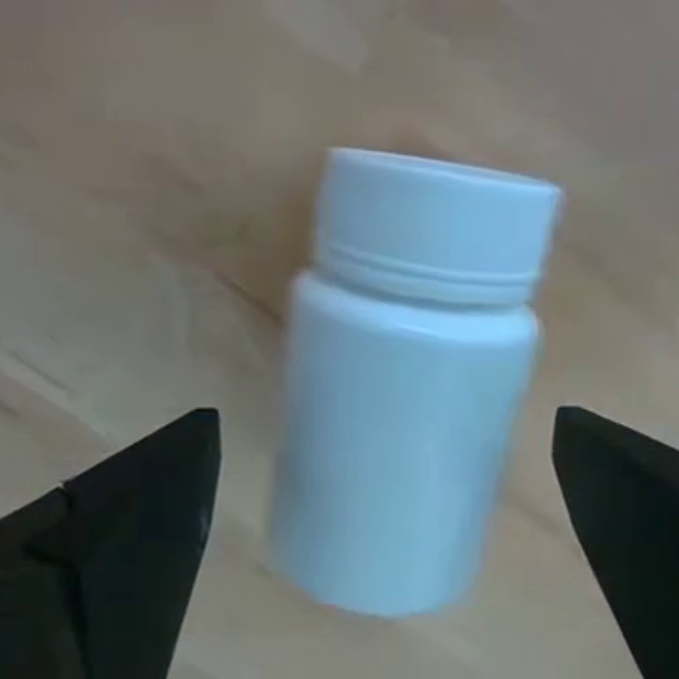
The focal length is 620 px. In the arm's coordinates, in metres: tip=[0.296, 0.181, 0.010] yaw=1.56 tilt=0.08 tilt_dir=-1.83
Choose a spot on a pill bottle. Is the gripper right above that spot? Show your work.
Pill bottle: at (408, 406)
Spot straight below the gripper: (402, 440)
Error right in the picture ≈ 0.001 m
Error up in the picture ≈ 0.015 m
Picture right, in the arm's axes = (cos(yaw), sin(yaw)) = (cos(1.56), sin(1.56)) = (0.011, 1.000)
Picture up, in the arm's axes = (-sin(yaw), cos(yaw)) = (-1.000, 0.011)
Move = error right × picture right + error up × picture up = 0.001 × (0.011, 1.000) + 0.015 × (-1.000, 0.011) = (-0.015, 0.001) m
New position = tip + move = (0.296, 0.181) + (-0.015, 0.001) = (0.281, 0.182) m
Length of the move = √((-0.015)² + 0.001²) = 0.015 m
Lined up (within 0.02 m)? 0.015 < 0.02, so yes
